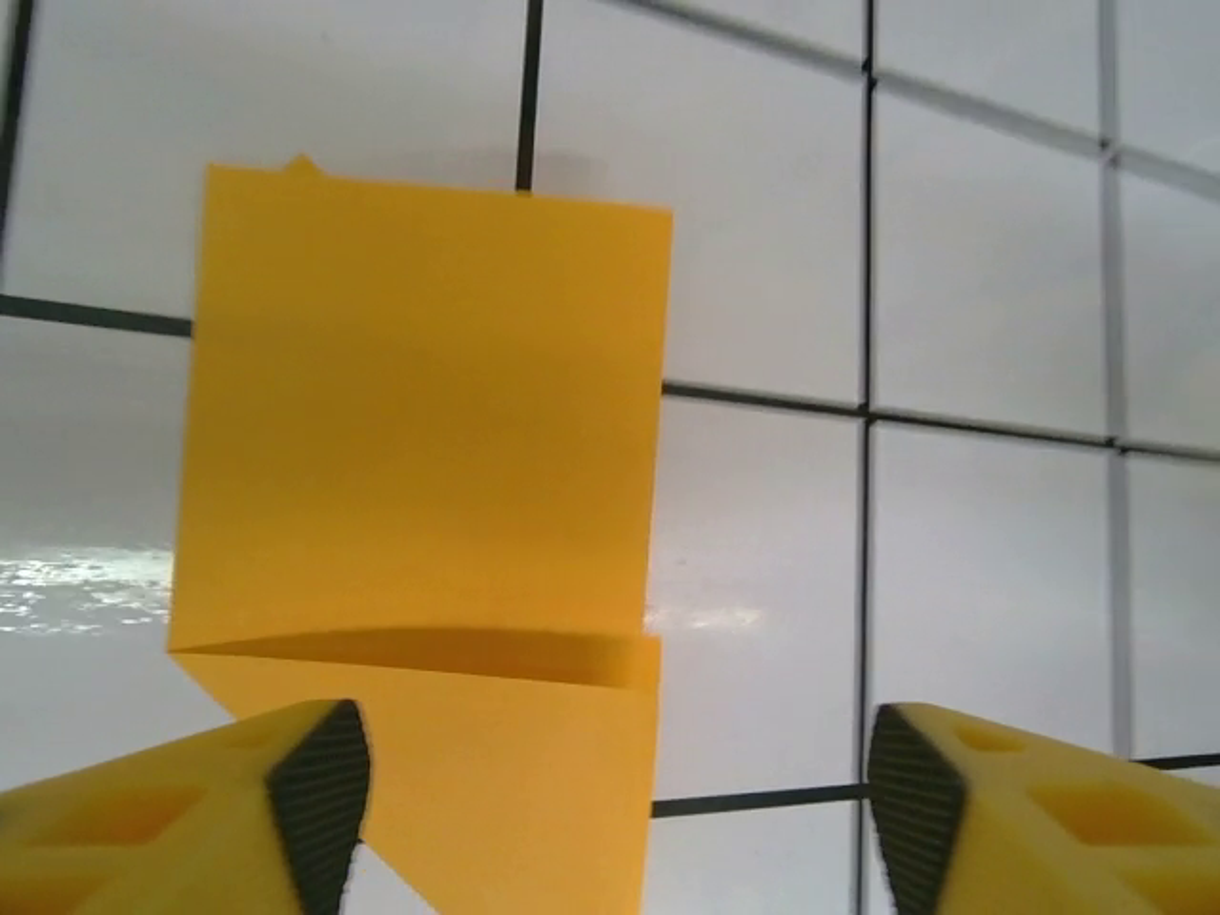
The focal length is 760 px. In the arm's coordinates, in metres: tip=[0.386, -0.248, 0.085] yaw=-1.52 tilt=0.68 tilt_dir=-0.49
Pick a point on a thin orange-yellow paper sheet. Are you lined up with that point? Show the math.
Thin orange-yellow paper sheet: pixel (426, 372)
Spot straight below the gripper: (484, 656)
Gap right in the picture ≈ -0.014 m
Gap up in the picture ≈ 0.060 m
Picture right, in the arm's axes = (cos(yaw), sin(yaw)) = (cos(-1.52), sin(-1.52)) = (0.051, -0.999)
Picture up, in the arm's axes = (-sin(yaw), cos(yaw)) = (0.999, 0.051)
Move = gap right * picture right + gap up * picture up = -0.014 * (0.051, -0.999) + 0.060 * (0.999, 0.051) = (0.059, 0.017) m
Target = tip + move = (0.386, -0.248) + (0.059, 0.017) = (0.445, -0.231) m
Length of the move = sqrt(0.059^2 + 0.017^2) = 0.061 m
Lined up (within 0.02 m)? 0.061 >= 0.02, so no
